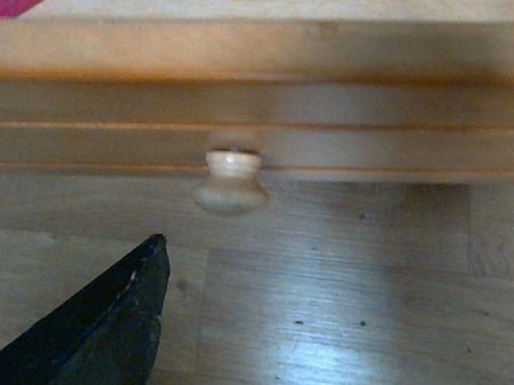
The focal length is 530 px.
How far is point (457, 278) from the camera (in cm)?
47.7
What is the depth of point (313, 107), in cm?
12.7
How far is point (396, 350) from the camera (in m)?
0.464
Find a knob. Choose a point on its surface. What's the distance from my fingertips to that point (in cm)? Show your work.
Where the fingertips would meet: at (375, 249), depth ≈ 10.0 cm
Knob: at (230, 193), depth ≈ 16.9 cm
Forward = object depth - fingertip depth = 16.9 - 10.0 = 6.9 cm
Right of the fingertips ≈ -4.0 cm
Down from the fingertips ≈ -0.2 cm
Distance = sqrt(forward^2 + right^2 + down^2) = sqrt(6.9^2 + (-4.0)^2 + (-0.2)^2) = 8.0 cm
